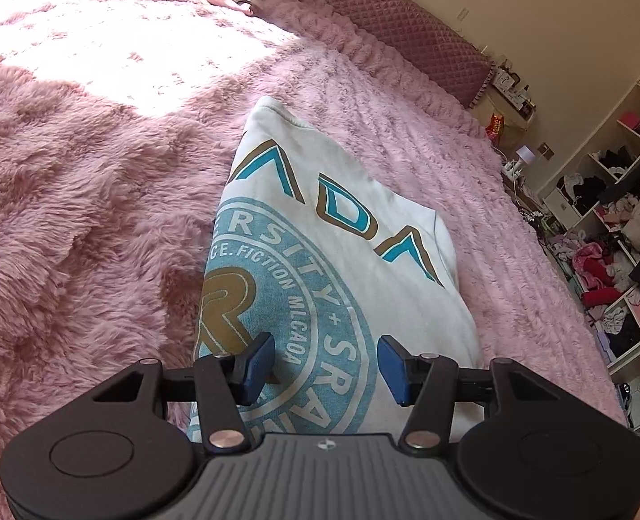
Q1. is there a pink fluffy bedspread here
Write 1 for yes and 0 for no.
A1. 1

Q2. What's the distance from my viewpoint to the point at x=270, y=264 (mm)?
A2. 203 mm

